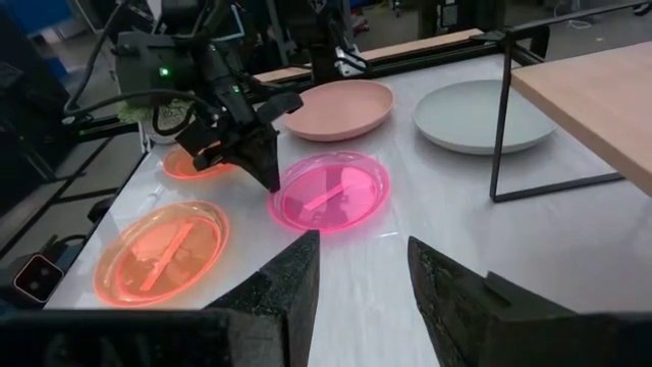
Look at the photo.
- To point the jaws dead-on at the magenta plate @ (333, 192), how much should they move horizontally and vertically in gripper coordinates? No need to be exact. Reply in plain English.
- In the gripper's own frame, pointing the fingers straight at the magenta plate @ (333, 192) calls for a shift of 5 mm to the left and 103 mm down.
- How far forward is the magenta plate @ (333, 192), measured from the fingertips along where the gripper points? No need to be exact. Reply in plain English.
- 304 mm.
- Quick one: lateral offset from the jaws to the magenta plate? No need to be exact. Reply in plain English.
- 5 mm to the left to line up with the magenta plate.
